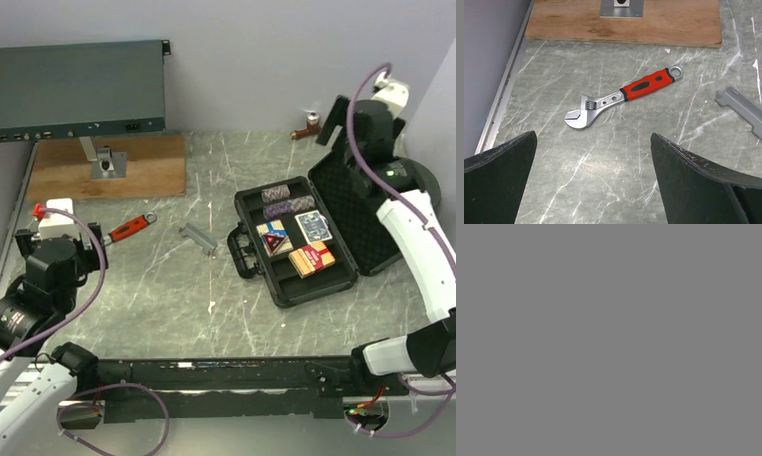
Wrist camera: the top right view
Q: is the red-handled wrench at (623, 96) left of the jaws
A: no
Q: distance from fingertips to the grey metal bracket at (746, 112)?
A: 352 millimetres
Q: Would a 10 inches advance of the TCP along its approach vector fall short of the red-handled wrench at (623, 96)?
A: no
